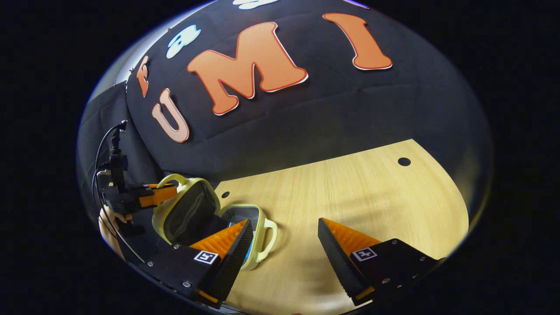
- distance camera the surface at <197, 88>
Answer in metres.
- Approx. 0.400 m.
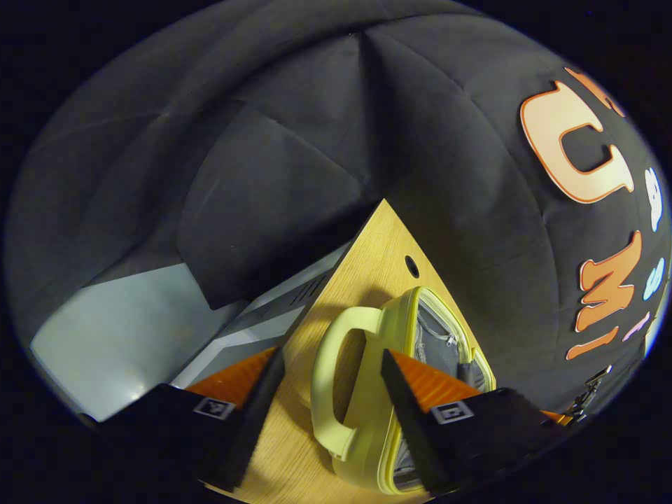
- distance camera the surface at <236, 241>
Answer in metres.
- Approx. 0.639 m.
